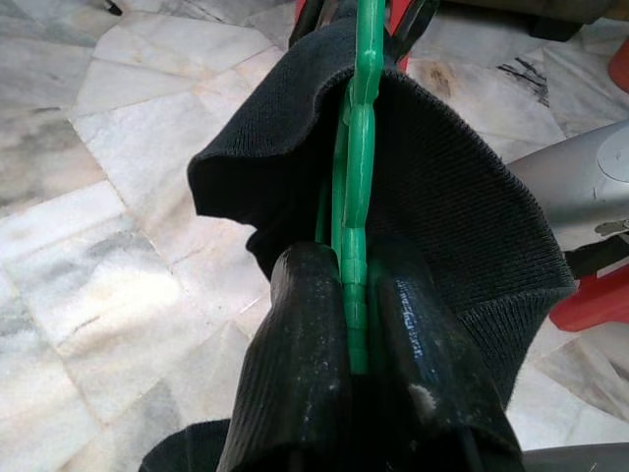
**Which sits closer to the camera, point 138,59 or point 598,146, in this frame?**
point 598,146

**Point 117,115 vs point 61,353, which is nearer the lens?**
point 61,353

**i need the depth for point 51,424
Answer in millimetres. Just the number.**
764

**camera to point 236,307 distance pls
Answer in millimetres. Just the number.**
893

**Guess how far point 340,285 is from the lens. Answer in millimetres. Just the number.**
75

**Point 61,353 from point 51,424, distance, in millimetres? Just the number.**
134

